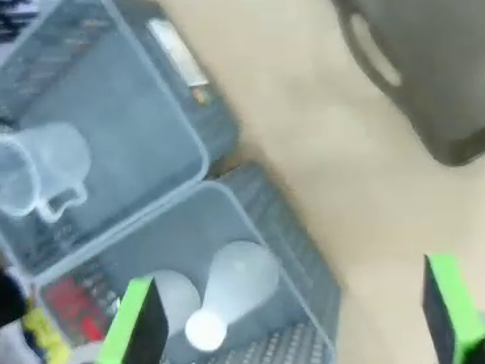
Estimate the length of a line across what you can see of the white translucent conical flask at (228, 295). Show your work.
Physical size ~ 6.1 cm
Opposite edges: (208, 275), (247, 314)
Apparent size = sqrt((247 - 208)**2 + (314 - 275)**2) = 55 px
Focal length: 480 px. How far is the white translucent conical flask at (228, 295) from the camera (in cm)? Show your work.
Depth = focal length * physical size / apparent size = 480 * 6.1 / 55 = 53.2 cm
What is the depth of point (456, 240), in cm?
48.9
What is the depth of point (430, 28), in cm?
44.7
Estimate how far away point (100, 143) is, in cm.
59.1
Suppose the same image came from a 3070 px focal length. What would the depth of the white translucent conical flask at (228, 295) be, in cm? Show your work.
Depth = focal length * physical size / apparent size = 3070 * 6.1 / 55 = 340.5 cm
